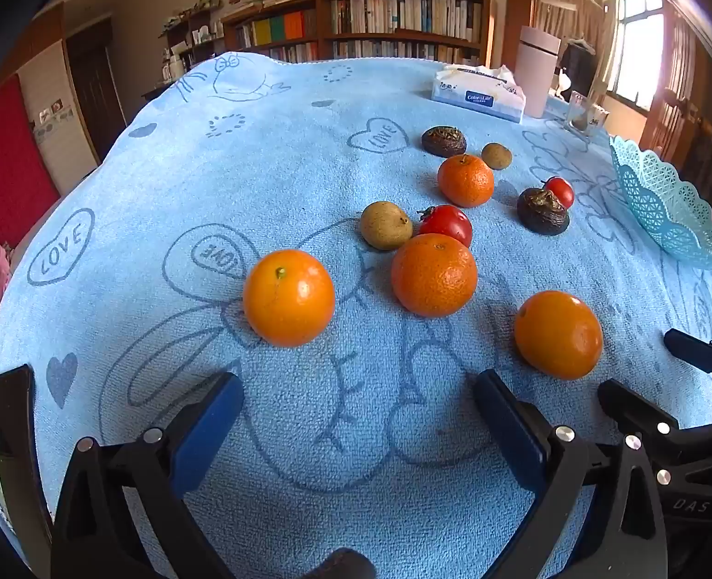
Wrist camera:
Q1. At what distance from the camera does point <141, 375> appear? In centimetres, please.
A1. 10.6 centimetres.

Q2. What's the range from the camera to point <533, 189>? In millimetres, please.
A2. 164 millimetres.

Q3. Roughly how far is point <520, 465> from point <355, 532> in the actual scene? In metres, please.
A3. 0.061 metres.

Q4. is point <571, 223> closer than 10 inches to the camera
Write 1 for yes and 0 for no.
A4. 1

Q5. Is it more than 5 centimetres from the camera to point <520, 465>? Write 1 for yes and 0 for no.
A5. 1

